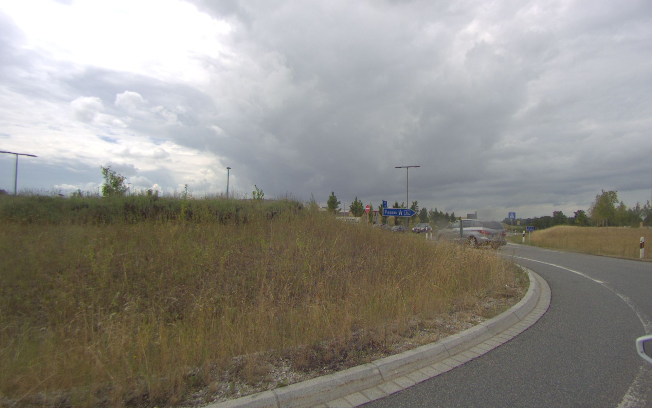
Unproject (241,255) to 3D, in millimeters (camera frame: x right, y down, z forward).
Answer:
(-1725, 932, 6620)

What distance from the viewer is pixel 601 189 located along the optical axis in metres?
45.4

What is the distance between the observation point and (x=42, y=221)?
24.9 feet

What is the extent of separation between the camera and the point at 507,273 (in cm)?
822

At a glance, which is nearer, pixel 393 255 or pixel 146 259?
pixel 146 259

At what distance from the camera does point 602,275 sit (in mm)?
8817

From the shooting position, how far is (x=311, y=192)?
190 feet

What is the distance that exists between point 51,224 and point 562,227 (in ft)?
136

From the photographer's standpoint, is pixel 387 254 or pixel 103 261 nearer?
pixel 103 261

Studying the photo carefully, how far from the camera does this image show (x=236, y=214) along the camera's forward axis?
9.74 metres

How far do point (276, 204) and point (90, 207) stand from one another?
5348 millimetres

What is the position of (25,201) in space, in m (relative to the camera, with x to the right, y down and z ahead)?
(-7.70, -0.11, 8.50)

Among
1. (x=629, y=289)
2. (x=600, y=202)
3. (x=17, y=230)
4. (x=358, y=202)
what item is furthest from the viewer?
(x=358, y=202)

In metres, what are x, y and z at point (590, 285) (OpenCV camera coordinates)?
(5.80, 1.68, 7.41)

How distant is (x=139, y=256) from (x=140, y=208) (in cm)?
339

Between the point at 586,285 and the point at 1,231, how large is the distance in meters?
12.1

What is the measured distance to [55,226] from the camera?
7.19 metres

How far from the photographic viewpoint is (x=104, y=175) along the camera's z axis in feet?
38.5

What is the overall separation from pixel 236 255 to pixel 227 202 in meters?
4.06

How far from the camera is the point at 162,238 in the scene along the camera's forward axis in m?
6.71

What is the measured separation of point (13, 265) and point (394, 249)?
7298mm

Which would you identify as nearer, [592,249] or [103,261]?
[103,261]

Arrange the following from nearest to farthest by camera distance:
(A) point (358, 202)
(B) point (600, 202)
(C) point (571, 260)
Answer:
1. (C) point (571, 260)
2. (B) point (600, 202)
3. (A) point (358, 202)
